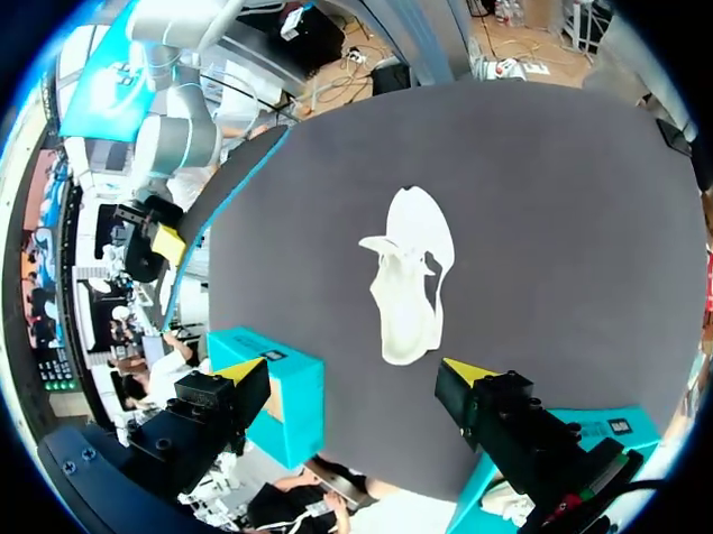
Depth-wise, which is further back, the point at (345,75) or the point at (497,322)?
the point at (345,75)
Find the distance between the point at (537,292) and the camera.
approx. 305 millimetres
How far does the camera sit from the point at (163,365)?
approx. 1106 millimetres
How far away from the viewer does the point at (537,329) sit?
approx. 300 millimetres
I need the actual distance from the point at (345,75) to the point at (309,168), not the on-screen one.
approx. 1565 millimetres
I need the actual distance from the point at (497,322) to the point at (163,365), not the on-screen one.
approx. 1815 millimetres
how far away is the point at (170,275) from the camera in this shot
approx. 171 millimetres
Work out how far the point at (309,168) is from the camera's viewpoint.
approx. 563 millimetres
